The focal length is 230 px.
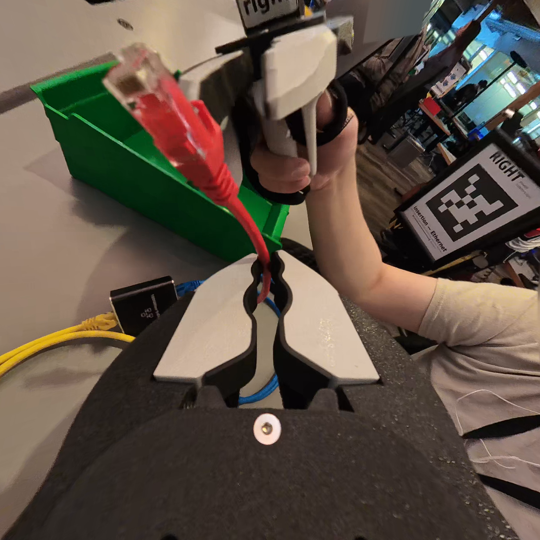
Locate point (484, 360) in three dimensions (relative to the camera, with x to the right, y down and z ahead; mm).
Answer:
(317, 133, 334)

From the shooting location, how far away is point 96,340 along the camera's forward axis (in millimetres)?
227

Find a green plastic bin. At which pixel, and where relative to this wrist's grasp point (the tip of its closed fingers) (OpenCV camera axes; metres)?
(146, 181), offset (-0.139, -0.092, 0.113)

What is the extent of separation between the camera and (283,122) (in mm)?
156

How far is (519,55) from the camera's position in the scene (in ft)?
13.223

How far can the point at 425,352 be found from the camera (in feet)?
1.455

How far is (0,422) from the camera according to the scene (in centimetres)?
17.5

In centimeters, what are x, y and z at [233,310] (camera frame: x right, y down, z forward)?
(-1.4, 1.5, 8.6)

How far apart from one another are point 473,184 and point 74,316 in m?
0.894

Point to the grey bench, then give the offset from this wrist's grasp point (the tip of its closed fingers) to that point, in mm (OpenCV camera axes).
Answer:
(58, 233), offset (-235, -32, 109)

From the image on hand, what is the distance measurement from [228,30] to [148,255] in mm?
1112

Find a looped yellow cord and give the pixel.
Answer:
(58, 339)

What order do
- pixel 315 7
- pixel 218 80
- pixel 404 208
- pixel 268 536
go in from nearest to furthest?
pixel 268 536 → pixel 218 80 → pixel 404 208 → pixel 315 7

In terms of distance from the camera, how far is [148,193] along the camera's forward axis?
27.3 centimetres

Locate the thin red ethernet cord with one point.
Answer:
(248, 222)

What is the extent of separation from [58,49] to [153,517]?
24.62 inches

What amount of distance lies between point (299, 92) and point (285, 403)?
12.61 inches

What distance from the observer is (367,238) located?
32.1 centimetres

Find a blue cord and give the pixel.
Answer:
(189, 285)

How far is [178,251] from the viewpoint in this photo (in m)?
0.318

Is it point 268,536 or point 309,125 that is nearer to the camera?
point 268,536

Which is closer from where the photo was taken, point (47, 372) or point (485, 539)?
point (485, 539)

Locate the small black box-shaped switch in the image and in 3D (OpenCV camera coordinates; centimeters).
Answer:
[143, 304], at (-12.7, 3.4, 22.7)
